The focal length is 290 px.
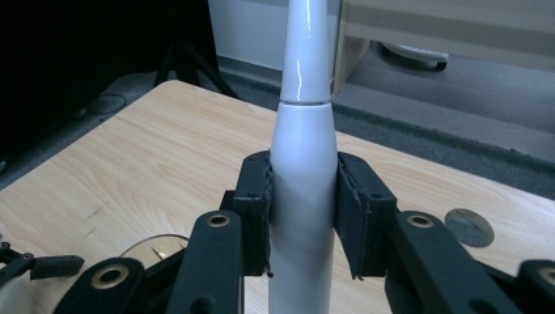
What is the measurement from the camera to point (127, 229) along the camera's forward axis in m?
0.337

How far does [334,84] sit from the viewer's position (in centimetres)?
145.4

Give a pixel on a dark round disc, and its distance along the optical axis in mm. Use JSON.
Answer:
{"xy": [469, 228], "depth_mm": 327}

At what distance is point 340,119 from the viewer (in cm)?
135.9

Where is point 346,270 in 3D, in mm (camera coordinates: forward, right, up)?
(293, 71, -117)

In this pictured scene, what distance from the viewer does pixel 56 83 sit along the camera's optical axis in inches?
48.89

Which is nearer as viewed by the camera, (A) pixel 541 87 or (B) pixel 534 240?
(B) pixel 534 240

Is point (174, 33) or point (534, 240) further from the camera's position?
point (174, 33)

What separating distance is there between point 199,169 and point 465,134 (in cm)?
127.4

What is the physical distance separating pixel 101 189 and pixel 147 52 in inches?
55.69

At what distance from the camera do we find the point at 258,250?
0.247 feet

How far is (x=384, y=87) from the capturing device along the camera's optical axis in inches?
60.02

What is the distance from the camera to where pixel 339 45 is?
4.322ft

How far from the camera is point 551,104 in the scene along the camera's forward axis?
4.480 ft

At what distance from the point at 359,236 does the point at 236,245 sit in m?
0.034

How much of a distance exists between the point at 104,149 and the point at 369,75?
148.9 centimetres

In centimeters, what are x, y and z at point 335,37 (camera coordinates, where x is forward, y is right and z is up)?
(130.0, 26.9, 54.8)

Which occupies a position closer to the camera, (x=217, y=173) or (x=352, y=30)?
(x=217, y=173)
